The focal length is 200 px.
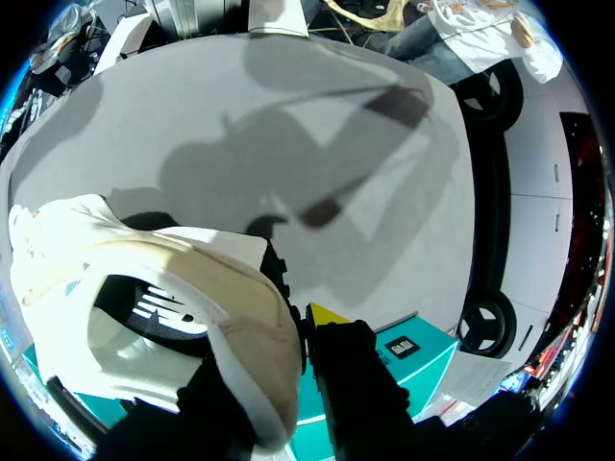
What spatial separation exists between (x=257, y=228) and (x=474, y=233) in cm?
62.1

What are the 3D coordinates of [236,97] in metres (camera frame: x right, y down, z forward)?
(-0.097, -0.200, 0.248)

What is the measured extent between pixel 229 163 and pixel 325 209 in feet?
0.52

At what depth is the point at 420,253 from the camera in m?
0.38

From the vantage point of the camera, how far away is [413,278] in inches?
15.11

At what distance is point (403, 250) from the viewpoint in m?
0.36

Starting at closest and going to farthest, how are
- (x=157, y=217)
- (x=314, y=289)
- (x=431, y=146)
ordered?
(x=157, y=217)
(x=314, y=289)
(x=431, y=146)

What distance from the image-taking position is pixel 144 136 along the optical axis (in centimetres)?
21.4

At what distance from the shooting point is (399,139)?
335 mm

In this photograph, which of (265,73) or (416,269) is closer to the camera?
(265,73)

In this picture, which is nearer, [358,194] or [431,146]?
[358,194]

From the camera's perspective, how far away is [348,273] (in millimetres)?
332

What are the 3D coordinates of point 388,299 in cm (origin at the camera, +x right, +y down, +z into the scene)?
(17.7, 14.0, 36.9)

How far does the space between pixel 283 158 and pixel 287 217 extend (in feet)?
0.28

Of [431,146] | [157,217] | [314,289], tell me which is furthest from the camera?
[431,146]

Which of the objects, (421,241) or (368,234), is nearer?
(368,234)

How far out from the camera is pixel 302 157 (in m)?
0.29

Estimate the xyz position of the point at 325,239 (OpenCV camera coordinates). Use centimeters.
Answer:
(3.7, 1.5, 31.3)

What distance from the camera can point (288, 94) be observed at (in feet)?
0.88

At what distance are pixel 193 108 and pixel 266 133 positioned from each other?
124mm

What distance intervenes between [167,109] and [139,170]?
103 mm

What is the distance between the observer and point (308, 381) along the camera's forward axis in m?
0.27

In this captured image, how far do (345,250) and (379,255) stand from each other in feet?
0.24
